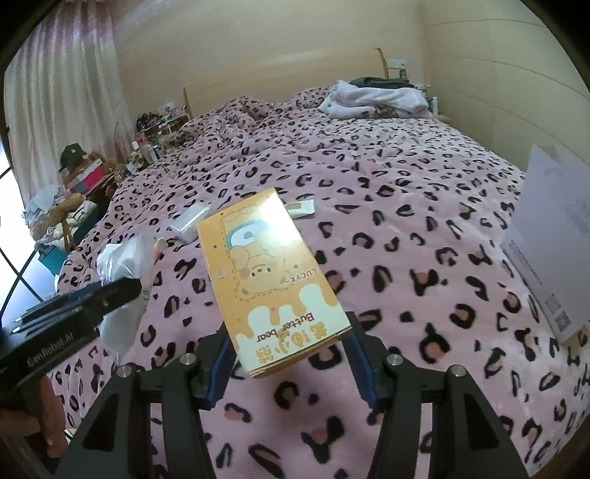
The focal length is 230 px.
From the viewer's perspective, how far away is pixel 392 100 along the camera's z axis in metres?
0.774

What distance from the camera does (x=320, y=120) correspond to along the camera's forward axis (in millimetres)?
860

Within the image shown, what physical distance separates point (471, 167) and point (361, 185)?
0.301 meters

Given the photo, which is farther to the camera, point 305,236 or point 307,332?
point 305,236

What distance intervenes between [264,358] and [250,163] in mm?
553

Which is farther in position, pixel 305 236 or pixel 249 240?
pixel 305 236

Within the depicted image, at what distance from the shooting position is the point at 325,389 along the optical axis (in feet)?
0.620

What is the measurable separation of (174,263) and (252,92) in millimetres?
1653

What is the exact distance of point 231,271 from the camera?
0.097 meters

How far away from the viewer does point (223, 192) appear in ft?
1.665

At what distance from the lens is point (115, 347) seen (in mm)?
135

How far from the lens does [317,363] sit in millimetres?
211

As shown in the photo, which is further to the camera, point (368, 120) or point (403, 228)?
point (368, 120)

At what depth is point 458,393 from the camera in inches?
1.96

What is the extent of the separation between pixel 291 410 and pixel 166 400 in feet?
0.547

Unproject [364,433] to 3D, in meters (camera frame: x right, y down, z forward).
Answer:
(0.065, 0.157, 0.146)

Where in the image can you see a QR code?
[562,321]

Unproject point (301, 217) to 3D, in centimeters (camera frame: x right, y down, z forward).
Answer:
(1.7, -5.8, 35.2)
